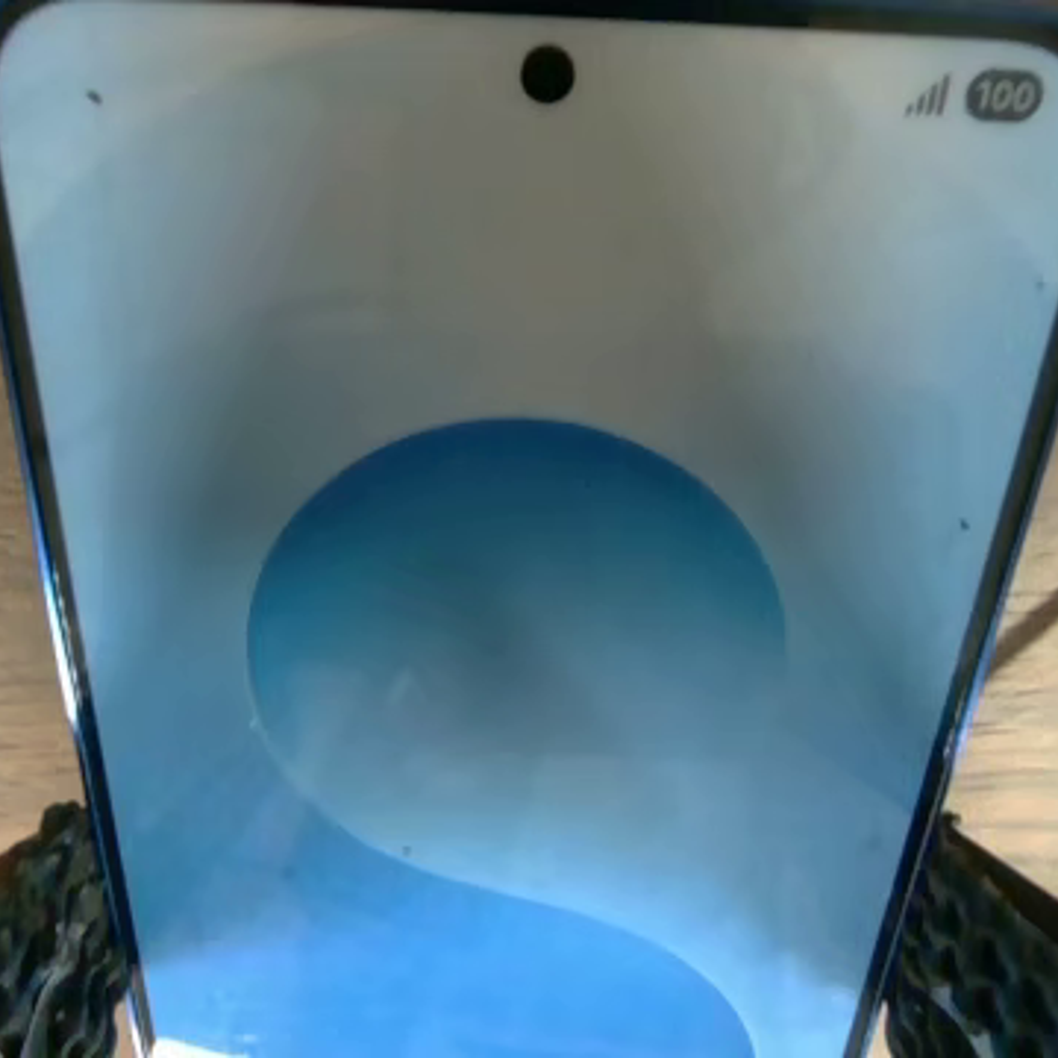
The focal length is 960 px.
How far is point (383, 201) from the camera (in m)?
0.06
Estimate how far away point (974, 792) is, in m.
0.20
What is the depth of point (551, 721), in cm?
8.0
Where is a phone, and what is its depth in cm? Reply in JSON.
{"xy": [542, 310], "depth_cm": 6.6}
